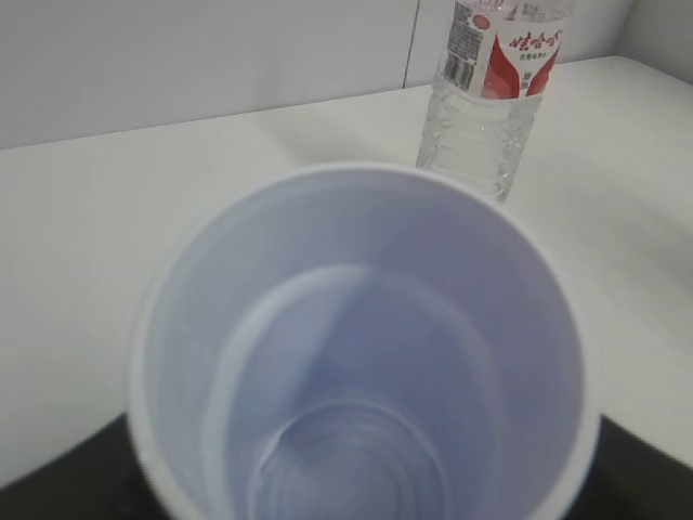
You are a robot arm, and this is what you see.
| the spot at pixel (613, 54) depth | 29.3 in. |
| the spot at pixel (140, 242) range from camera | 13.6 in. |
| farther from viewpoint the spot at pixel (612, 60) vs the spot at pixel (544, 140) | The spot at pixel (612, 60). |
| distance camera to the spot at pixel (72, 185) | 15.1 in. |
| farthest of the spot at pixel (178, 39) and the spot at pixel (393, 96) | The spot at pixel (393, 96). |
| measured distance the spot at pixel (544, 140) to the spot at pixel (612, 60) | 11.6 in. |
